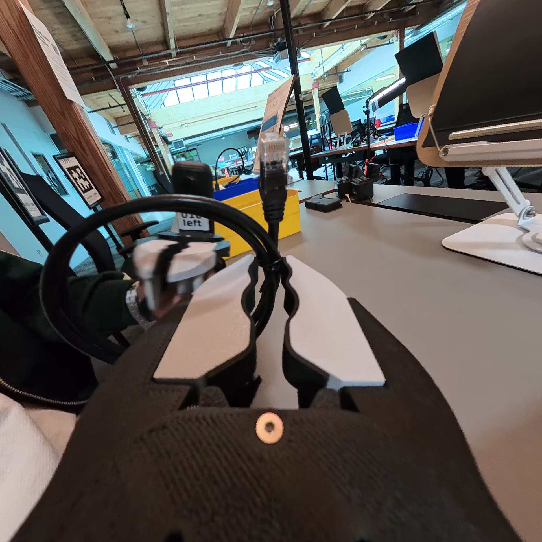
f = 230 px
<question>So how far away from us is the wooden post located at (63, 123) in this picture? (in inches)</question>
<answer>55.8 in.</answer>
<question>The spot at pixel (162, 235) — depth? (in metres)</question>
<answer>0.248 m.</answer>
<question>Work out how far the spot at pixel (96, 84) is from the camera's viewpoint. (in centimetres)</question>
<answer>461.3 cm.</answer>
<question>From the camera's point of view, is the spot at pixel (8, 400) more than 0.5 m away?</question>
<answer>No.</answer>
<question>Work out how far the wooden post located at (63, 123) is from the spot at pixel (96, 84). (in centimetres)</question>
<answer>484.1 cm.</answer>
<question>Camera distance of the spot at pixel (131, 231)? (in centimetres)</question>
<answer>140.8 cm.</answer>
